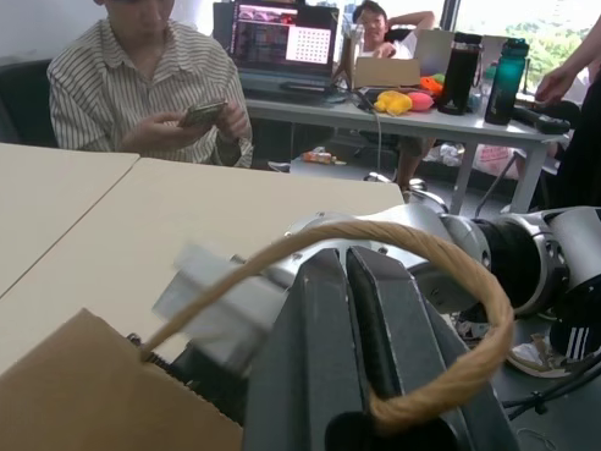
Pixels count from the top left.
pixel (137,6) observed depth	34.4 in
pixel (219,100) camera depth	37.9 in
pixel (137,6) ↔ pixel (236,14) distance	12.0 in
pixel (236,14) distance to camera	44.1 in
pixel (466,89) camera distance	41.4 in
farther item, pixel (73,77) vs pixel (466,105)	pixel (466,105)
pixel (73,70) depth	35.3 in
